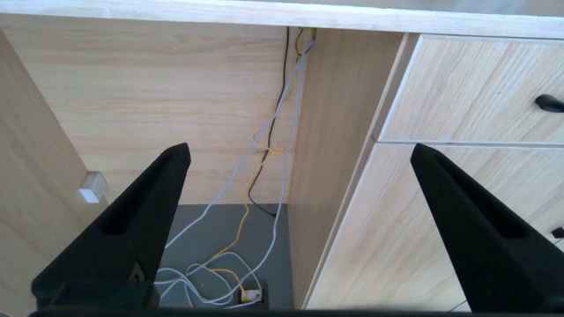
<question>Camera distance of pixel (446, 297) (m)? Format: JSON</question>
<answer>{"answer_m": 0.750}</answer>
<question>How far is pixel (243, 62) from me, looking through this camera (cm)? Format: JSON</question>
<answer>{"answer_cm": 85.7}</answer>
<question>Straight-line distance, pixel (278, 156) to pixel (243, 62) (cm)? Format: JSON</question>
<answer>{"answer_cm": 38.6}</answer>
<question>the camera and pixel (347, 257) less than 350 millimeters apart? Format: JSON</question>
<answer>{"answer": false}</answer>
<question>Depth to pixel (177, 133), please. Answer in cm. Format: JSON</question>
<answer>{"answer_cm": 103.6}</answer>
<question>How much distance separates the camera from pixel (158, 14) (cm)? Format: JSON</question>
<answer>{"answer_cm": 19.2}</answer>
